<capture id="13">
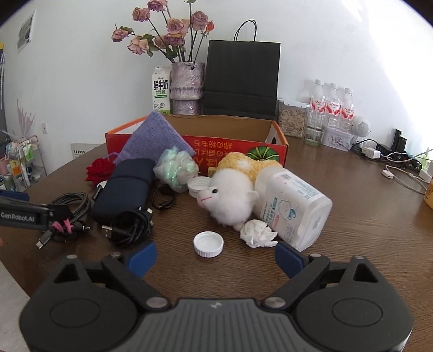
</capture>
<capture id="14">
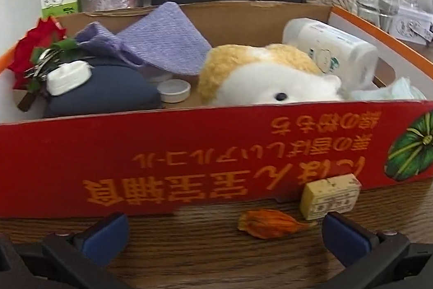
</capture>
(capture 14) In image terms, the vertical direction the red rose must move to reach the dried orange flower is down.
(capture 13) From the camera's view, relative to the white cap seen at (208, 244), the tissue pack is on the right.
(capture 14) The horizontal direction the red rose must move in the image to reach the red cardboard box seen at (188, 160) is right.
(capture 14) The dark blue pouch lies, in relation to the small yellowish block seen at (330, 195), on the left side of it in the image.
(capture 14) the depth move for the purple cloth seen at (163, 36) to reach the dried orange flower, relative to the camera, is closer
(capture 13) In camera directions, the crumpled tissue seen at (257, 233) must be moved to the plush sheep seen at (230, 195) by 2.7 centimeters to the left, 3.9 centimeters up and 1.4 centimeters forward.
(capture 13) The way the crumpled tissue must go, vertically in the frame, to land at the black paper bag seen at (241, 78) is up.
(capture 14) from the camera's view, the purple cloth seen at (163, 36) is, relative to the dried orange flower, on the left.
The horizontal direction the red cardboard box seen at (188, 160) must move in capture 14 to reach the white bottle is right.
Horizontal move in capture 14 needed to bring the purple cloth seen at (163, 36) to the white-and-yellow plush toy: right.
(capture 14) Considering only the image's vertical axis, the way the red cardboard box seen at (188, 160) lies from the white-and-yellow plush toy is down.
